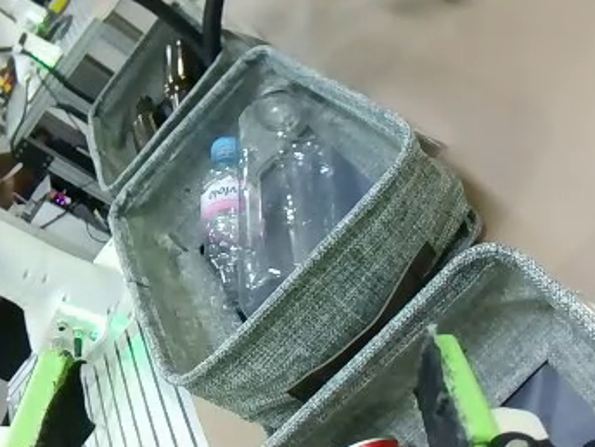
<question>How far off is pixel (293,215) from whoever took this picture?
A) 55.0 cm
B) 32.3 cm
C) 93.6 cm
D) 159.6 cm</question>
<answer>A</answer>
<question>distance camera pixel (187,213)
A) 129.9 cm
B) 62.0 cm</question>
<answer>B</answer>
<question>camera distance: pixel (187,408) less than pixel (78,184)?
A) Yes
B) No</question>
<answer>A</answer>
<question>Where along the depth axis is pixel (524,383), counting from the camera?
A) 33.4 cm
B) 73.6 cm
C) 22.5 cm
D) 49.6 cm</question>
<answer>A</answer>
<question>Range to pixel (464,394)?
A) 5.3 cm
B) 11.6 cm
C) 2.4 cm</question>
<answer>B</answer>
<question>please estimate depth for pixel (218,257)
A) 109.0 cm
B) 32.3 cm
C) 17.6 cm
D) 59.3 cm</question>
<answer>D</answer>
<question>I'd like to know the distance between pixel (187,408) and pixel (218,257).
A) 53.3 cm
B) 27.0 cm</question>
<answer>B</answer>
